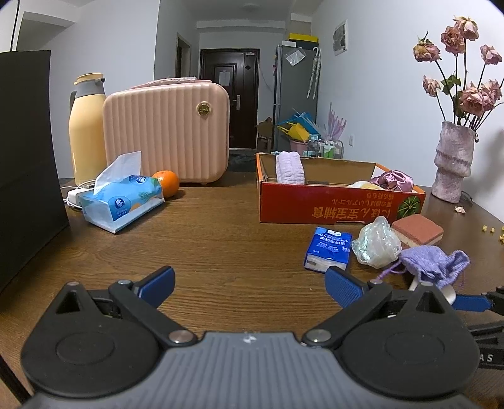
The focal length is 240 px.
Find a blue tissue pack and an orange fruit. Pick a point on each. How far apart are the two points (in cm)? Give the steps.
Blue tissue pack: at (329, 247), depth ≈ 28.1 cm
Orange fruit: at (168, 181), depth ≈ 45.2 cm
Offset across the image ≈ 28.3 cm
Depth offset = 45.2 - 28.1 = 17.1 cm
Total distance = √(offset across the image² + depth offset²) = √(28.3² + 17.1²) = 33.1 cm
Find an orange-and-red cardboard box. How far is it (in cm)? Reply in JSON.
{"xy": [324, 200], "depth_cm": 36.6}
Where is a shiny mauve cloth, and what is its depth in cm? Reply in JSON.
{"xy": [396, 181], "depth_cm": 39.9}
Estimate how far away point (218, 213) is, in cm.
41.3
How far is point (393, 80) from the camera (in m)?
1.082
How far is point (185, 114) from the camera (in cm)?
45.9
